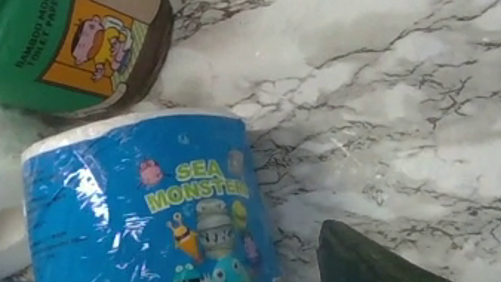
Prompt: Distance the end effector must still advance to draw even with the green-wrapped paper towel roll near (21, 12)? Report lengths in centimetres. Just the number.
Response: 14.0

Prompt: From the fingertips, how far forward (along the gripper axis) is the blue roll near (150, 230)? Report lengths in centimetres. Just the number.
Response: 4.7

Prompt: Give me the side offset to the blue roll near (150, 230), measured from the fingertips. Report lengths in centimetres.
Response: 0.4 to the left

Prompt: what's the side-to-side gap from the fingers to the green-wrapped paper towel roll near (21, 12)
Report lengths in centimetres.
Response: 6.3 to the left

